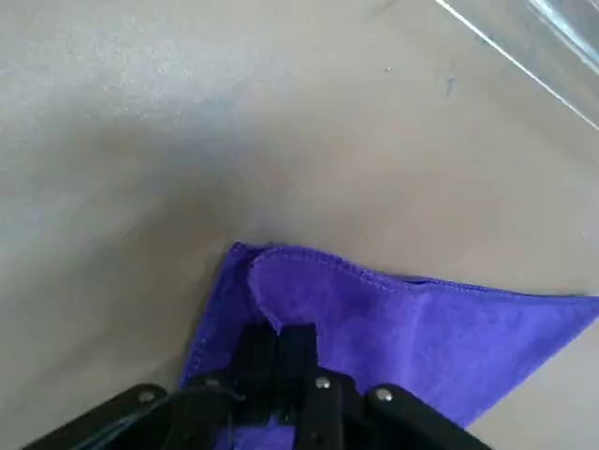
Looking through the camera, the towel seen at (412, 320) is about 20.3 cm away.
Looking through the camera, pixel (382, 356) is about 20.4 cm away.
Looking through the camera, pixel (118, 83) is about 13.4 cm away.
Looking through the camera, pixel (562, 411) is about 29.4 cm away.
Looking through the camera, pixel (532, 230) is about 23.2 cm away.
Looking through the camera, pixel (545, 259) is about 24.3 cm away.
